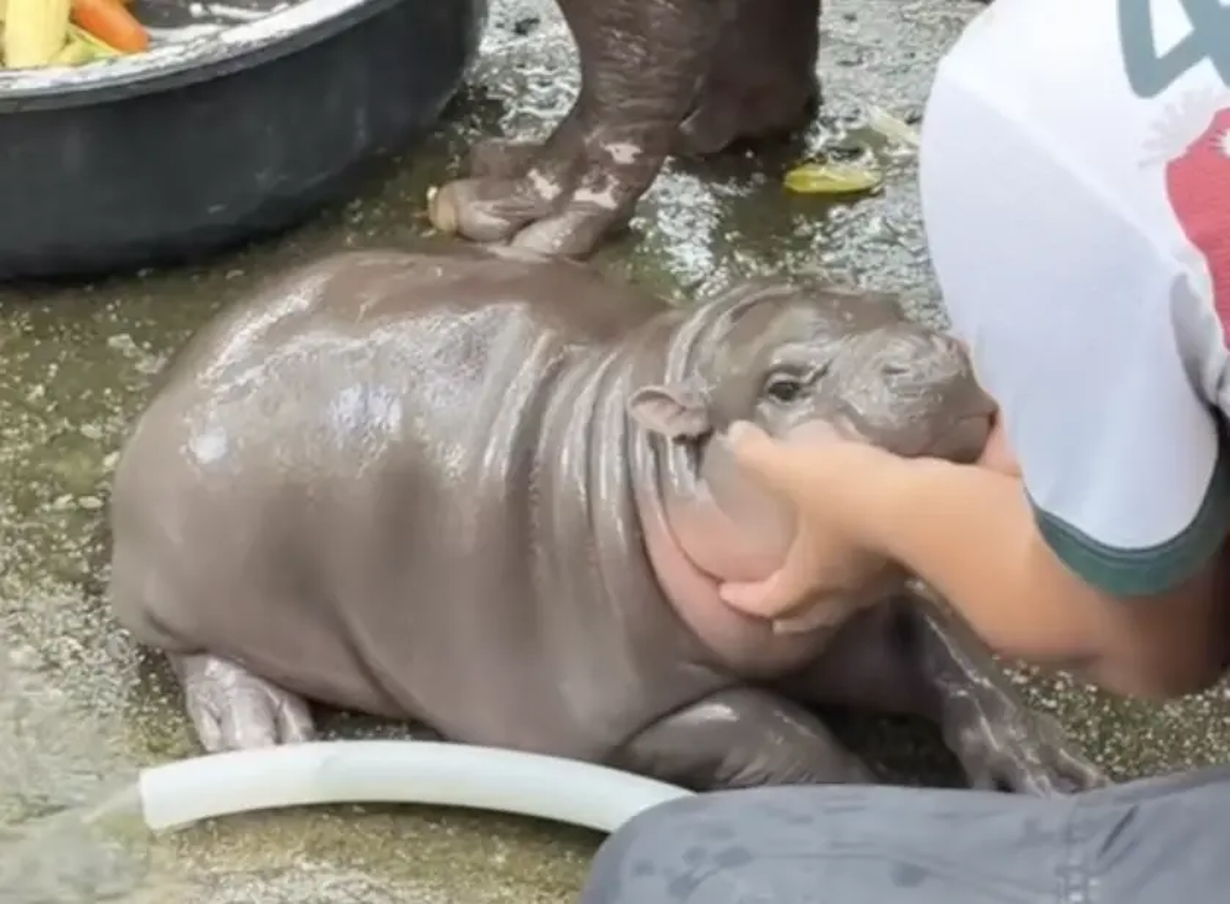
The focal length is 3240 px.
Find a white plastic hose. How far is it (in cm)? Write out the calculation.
Location: (394, 781)
Endpoints: (138, 781), (689, 794)
Span in pixels = √((689 − 138)² + (794 − 781)²) = 551 px
Real span ≈ 38.0 cm
Depth = focal length × real span / span in pixels = 3240 × 38.0 / 551 = 223.4 cm
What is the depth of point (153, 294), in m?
2.81
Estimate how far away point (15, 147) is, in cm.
267.5
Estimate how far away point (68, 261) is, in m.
2.78
